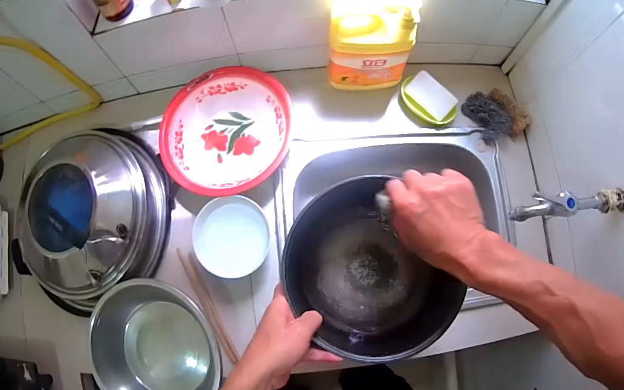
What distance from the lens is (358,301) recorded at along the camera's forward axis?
56.4 centimetres

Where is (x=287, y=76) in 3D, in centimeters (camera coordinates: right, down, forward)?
(-5.3, -24.5, 74.5)

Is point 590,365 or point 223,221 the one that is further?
point 223,221

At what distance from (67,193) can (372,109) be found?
0.612 m

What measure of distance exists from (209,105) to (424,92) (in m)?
0.434

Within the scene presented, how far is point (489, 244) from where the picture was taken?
344 mm

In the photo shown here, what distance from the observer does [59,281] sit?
2.016ft

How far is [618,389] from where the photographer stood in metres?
0.219

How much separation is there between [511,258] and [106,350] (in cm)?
65.1

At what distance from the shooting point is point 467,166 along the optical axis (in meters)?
0.709

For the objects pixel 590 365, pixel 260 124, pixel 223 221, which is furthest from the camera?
pixel 260 124

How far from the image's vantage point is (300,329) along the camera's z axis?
0.388 metres

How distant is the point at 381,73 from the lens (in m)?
0.676

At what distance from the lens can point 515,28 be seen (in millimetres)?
617

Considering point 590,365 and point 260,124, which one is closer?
point 590,365

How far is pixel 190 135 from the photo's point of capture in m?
0.709

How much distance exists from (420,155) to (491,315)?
35.1 cm

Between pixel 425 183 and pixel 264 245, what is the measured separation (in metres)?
0.327

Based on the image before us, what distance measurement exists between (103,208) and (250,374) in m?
0.416

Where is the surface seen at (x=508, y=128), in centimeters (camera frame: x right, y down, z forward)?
(40.4, -14.5, 68.7)

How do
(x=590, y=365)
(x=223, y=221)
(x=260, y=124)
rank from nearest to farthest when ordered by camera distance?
1. (x=590, y=365)
2. (x=223, y=221)
3. (x=260, y=124)

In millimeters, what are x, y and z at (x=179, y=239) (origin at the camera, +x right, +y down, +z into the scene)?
(-256, 83, 678)
